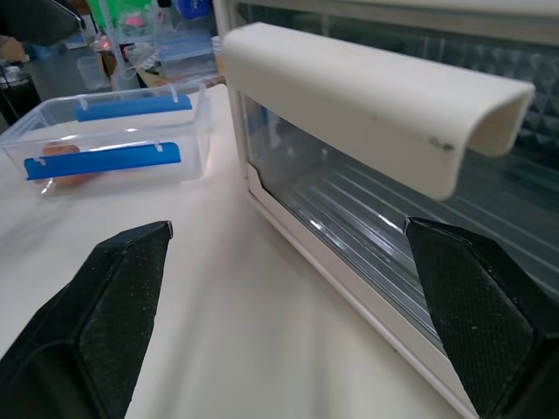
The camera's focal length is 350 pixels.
I want the depth gap: how far behind the surface at (501, 392) is the surface at (507, 114)?
(A) 4.8 cm
(B) 2.2 cm
B
I want the depth gap: how far behind the surface at (99, 396) is the surface at (224, 180)?
(A) 132.1 cm
(B) 14.7 cm
(C) 63.6 cm
(D) 30.6 cm
D
I want the depth gap: how far behind the surface at (473, 329) is the surface at (355, 207)?
(A) 18.6 cm
(B) 28.2 cm
A
